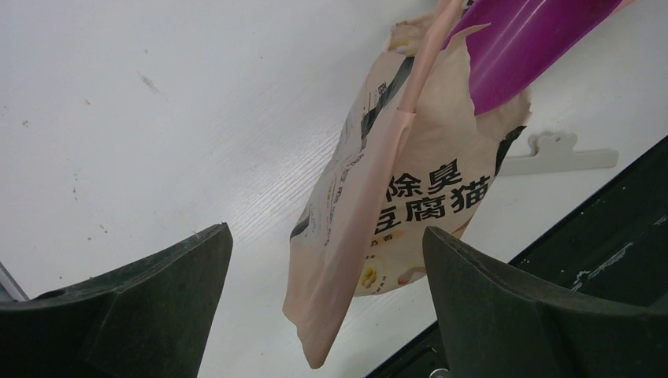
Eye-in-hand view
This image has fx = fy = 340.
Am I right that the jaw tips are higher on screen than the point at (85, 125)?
No.
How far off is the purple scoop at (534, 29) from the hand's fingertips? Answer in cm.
16.2 centimetres.
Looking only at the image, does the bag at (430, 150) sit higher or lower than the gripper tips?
Higher.
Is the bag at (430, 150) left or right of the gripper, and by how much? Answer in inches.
2.1 inches to the right.
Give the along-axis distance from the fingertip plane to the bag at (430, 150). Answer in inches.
2.0 inches.
